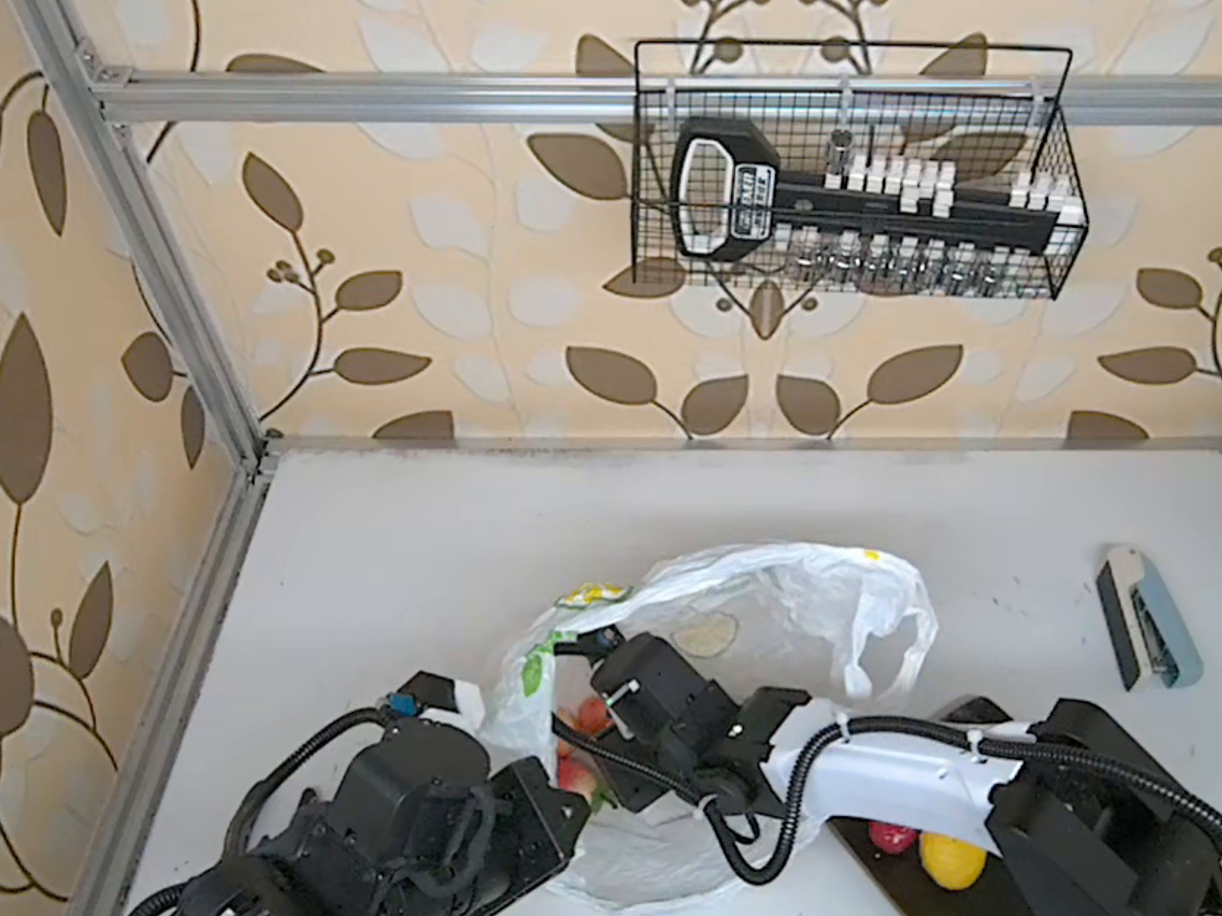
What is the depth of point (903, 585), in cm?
76.7
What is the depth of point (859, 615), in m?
0.742
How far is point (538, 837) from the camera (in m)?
0.619
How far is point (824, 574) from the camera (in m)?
0.766
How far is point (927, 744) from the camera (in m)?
0.610
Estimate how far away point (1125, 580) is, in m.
1.066
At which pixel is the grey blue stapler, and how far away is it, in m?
(1138, 615), 1.043 m
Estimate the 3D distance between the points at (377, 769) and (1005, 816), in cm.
30.4
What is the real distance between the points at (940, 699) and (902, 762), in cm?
42.4
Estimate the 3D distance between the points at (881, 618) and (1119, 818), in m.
0.217
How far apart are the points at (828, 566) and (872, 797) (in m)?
0.195
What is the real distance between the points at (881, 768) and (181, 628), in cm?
83.5
